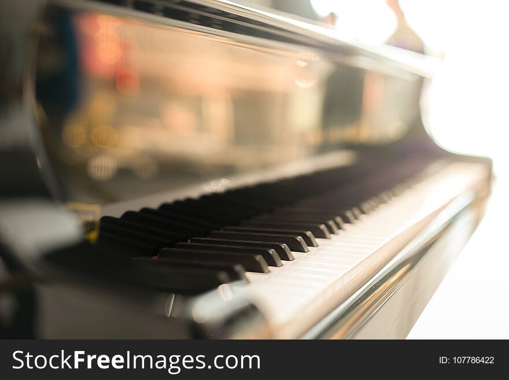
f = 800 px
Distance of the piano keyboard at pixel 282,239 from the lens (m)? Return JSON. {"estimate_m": 1.343}
